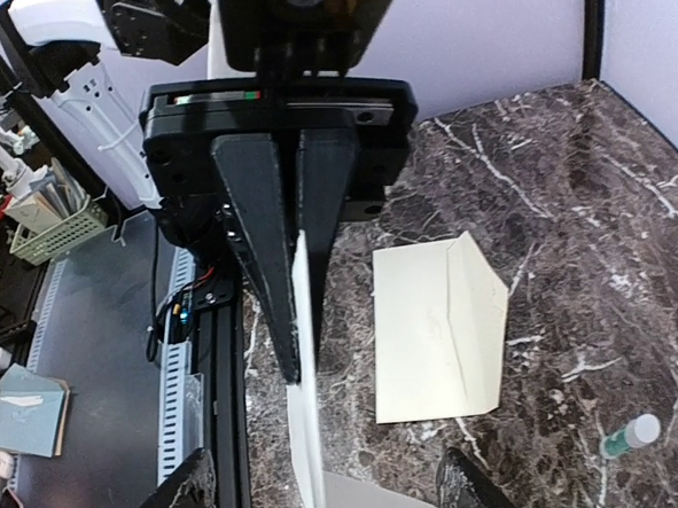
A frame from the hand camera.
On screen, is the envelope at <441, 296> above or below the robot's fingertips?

above

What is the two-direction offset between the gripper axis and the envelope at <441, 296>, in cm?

right by 13.1 cm, down by 12.6 cm

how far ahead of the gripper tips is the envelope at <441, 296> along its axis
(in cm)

approx. 31.5 cm

